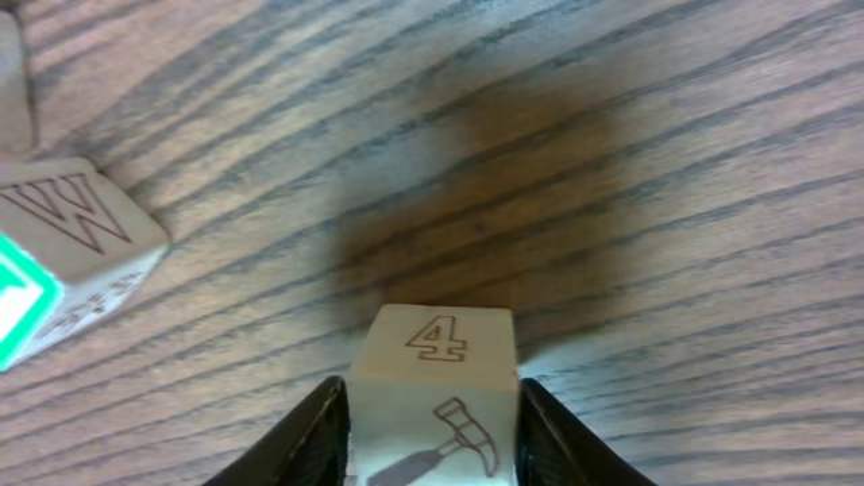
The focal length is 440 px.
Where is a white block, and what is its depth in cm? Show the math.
Pixel: (434, 382)
Edges: (348, 395), (517, 395)
Size in pixels = 517 - 348 = 169 px
Actual size ≈ 3.1 cm
Distance from the camera = focal length · actual size / size in pixels = 440 · 3.1 / 169 = 8.1 cm
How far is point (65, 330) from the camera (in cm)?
9.7
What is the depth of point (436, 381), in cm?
8.0
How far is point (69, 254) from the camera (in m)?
0.085
